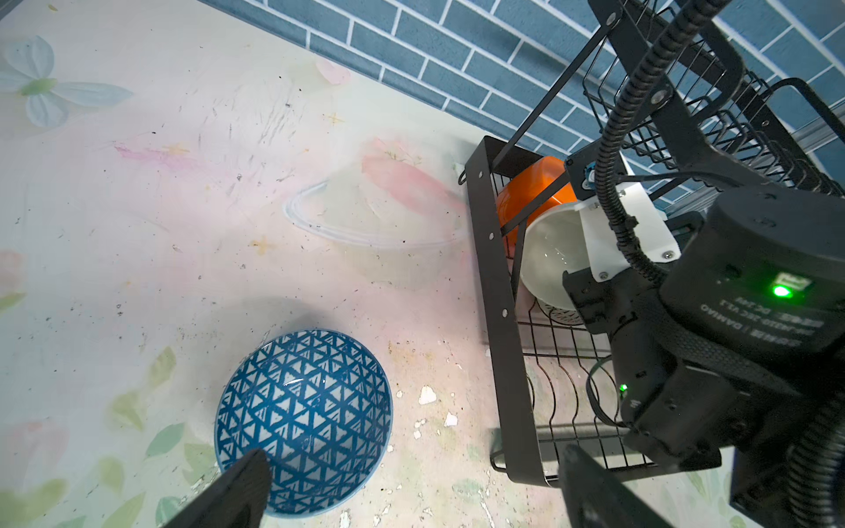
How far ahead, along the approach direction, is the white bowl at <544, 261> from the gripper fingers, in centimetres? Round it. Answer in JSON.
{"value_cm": 23}
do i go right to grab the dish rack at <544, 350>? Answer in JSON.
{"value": true}
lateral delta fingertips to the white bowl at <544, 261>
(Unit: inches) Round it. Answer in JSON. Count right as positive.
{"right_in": 6}
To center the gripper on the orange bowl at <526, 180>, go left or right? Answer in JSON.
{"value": "right"}
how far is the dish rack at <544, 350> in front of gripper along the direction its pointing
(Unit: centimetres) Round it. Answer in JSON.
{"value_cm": 26}
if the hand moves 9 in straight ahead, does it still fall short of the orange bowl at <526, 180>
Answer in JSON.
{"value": true}
